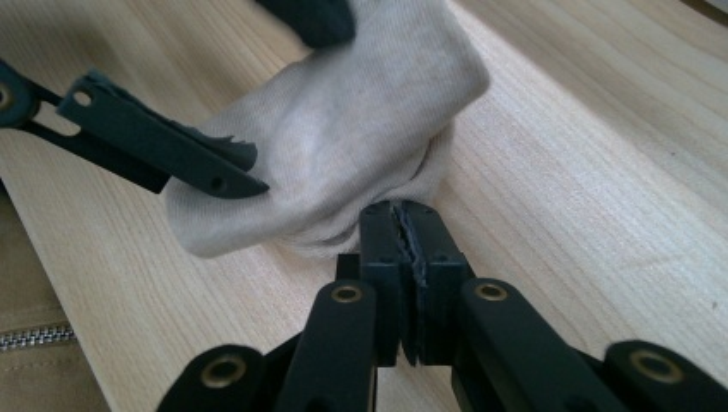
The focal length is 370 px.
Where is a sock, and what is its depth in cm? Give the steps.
Position in the image: (344, 121)
Opposite edges: (199, 256), (466, 35)
Size in pixels = √((466 − 199)² + (256 − 35)²) = 347 px
Real size ≈ 8.7 cm
Distance = focal length × real size ÷ size in pixels = 370 × 8.7 ÷ 347 = 9.3 cm
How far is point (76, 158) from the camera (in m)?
0.145
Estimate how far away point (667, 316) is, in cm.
9.7
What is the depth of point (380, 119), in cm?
8.6
